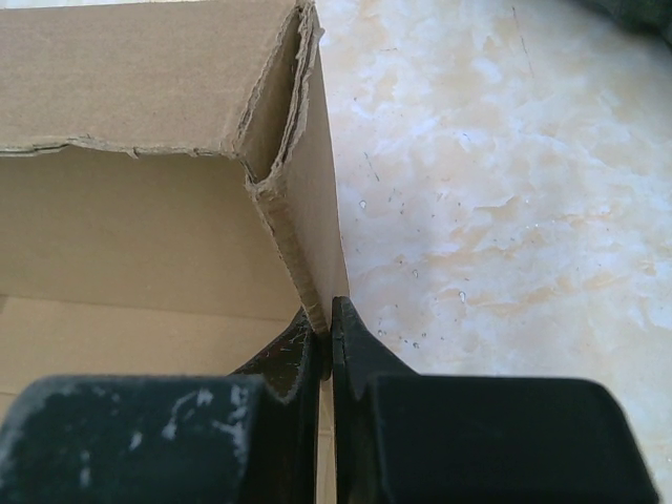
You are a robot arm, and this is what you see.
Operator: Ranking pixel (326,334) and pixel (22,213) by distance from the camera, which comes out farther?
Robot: pixel (22,213)
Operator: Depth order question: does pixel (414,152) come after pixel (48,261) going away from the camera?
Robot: yes
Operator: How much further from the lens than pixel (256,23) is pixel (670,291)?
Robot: about 0.136 metres
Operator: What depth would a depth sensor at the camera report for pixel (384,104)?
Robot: about 0.290 metres
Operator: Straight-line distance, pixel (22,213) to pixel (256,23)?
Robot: about 0.148 metres
